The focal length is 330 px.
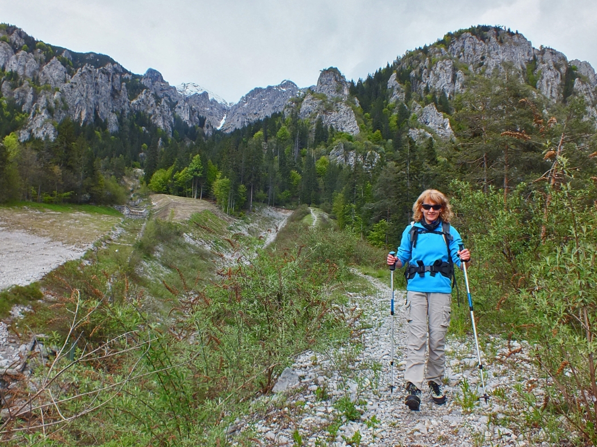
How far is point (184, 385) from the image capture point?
340 cm

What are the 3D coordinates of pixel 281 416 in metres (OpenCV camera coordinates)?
(-0.22, 2.39, 3.97)

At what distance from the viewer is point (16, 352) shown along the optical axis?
10.9 meters

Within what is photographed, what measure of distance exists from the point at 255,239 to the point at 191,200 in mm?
59009

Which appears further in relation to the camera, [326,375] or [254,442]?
[326,375]

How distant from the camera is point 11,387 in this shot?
312 centimetres

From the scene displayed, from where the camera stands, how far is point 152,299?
47.8 feet

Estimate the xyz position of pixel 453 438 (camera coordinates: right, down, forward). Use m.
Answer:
(1.64, 2.30, 3.56)

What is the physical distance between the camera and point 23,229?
27152mm

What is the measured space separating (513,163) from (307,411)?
18.1m

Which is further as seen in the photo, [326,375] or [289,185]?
[289,185]

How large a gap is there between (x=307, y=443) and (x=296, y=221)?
4174cm

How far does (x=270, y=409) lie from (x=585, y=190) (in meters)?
6.38

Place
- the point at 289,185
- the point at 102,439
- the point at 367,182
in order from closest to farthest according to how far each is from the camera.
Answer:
1. the point at 102,439
2. the point at 367,182
3. the point at 289,185

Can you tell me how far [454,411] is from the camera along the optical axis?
13.5ft

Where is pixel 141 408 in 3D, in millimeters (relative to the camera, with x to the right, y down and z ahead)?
(-1658, 1952, 3299)

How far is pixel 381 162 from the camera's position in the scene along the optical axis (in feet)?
202

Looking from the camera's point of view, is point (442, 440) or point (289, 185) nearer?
point (442, 440)

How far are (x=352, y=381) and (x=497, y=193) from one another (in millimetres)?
6631

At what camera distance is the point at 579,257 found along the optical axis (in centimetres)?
355

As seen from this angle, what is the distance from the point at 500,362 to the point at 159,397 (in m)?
4.45

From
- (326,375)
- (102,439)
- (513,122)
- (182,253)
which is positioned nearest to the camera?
(102,439)

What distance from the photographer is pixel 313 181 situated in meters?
79.6
